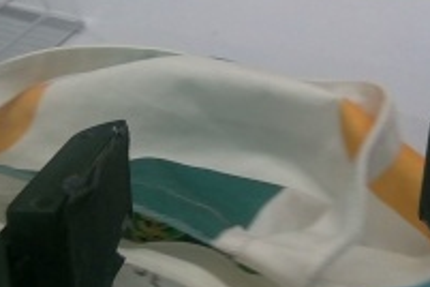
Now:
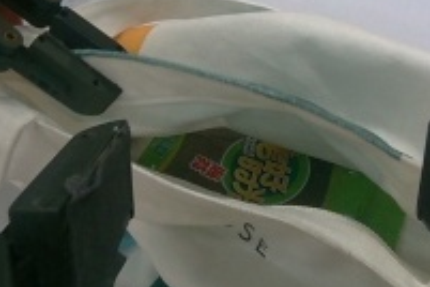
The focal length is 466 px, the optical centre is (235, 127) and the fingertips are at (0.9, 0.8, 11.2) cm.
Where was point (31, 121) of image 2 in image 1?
out of view
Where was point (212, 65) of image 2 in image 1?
[105, 114]
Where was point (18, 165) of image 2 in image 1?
out of view
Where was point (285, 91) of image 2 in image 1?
[175, 130]
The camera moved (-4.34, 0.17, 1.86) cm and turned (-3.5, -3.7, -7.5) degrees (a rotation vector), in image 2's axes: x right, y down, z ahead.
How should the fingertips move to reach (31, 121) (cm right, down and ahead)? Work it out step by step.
Match in image 1: out of view, so can't triangulate
Estimated depth ≈ 20.2 cm
Right of the camera = (x - centre x) * depth / focal length = (31 - 235) * 20.2 / 466 = -8.8 cm
Down from the camera = (y - centre y) * depth / focal length = (121 - 127) * 20.2 / 466 = -0.3 cm
Offset = (right, down, depth) - fingertips = (-8.8, -0.3, 20.2) - (0.9, 0.8, 11.2) = (-9.7, -1.1, 9.0) cm
Between the fingers? no
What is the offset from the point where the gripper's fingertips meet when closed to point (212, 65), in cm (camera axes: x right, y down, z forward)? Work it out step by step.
Match in image 1: (105, 114)
Lens distortion: small
Corrected for the turn = (105, 114) rotated by (3.5, 3.7, 7.5) degrees = (141, 71)
Shift in x = 141 - 212 = -71 px
Pixels from centre = 141 - 235 = -94 px
Depth = (focal length * move right - pixels from centre * move ahead) / shift = (466 * (-4.34) - (-94) * 1.86) / (-71) = (-2022.44 - (-174.84)) / (-71) = -1847.6 / (-71) = 26.0 cm
Right of the camera = (x - centre x) * depth / focal length = (212 - 235) * 26.0 / 466 = -1.3 cm
Down from the camera = (y - centre y) * depth / focal length = (65 - 127) * 26.0 / 466 = -3.5 cm
Offset = (right, down, depth) - fingertips = (-1.3, -3.5, 26.0) - (0.9, 0.8, 11.2) = (-2.2, -4.3, 14.8) cm
Between the fingers? no
